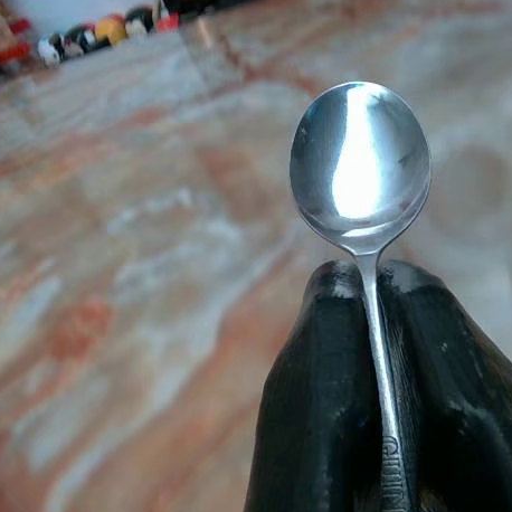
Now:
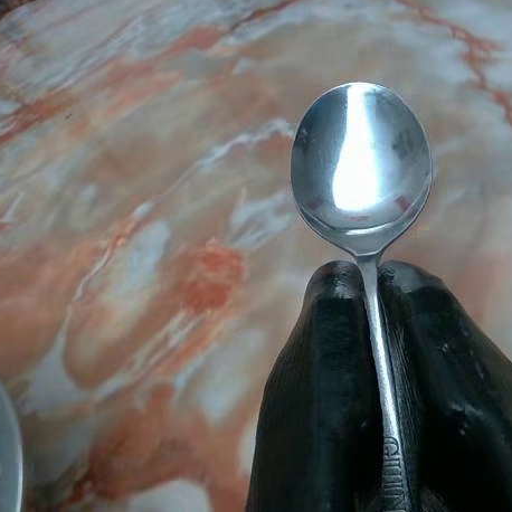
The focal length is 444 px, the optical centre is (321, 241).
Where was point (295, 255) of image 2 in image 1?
[157, 311]
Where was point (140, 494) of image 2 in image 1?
out of view
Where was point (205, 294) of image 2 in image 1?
[70, 345]
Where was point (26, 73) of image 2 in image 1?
out of view
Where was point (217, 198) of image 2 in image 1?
[111, 257]
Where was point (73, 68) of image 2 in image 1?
[35, 136]
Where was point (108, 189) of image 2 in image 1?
[24, 245]
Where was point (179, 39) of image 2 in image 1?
[130, 116]
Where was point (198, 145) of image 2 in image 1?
[112, 209]
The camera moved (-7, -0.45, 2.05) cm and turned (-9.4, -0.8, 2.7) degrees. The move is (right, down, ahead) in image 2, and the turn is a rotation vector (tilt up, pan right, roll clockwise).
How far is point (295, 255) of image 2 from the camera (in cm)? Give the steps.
In image 1: (157, 311)
Lens distortion: small
With the camera's turn undone = (157, 311) rotated by (9.4, 0.8, -2.7) degrees = (168, 245)
Disparity in x = 168 - 295 = -127 px
Pixels from centre = 168 - 321 = -153 px
Depth = (focal length · move right - pixels from centre · move ahead) / disparity = (444 · (-7) - (-153) · 2.05) / (-127) = (-3108 - (-313.65)) / (-127) = -2794.35 / (-127) = 22.0 cm
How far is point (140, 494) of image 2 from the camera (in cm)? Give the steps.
In image 1: out of view, so can't triangulate
Estimated depth ≈ 17.2 cm
